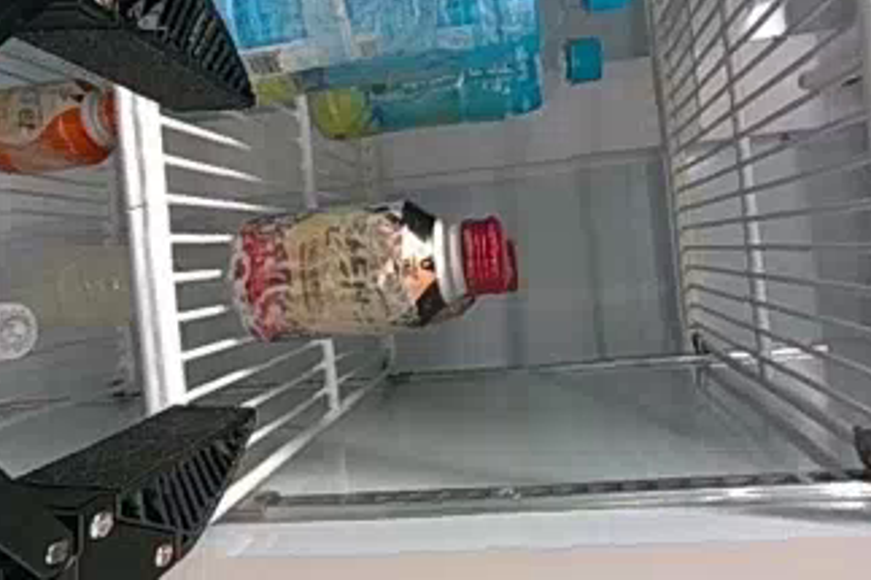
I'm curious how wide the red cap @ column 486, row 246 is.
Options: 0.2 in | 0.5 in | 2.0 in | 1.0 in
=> 1.0 in
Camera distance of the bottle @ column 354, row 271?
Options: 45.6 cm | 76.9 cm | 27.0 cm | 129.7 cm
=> 27.0 cm
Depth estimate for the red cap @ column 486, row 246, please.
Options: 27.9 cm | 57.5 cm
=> 27.9 cm
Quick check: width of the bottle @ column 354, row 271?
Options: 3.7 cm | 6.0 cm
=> 6.0 cm
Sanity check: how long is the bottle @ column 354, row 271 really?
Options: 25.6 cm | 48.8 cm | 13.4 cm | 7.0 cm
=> 13.4 cm
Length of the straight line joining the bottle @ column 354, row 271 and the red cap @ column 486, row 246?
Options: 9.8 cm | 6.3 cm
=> 6.3 cm
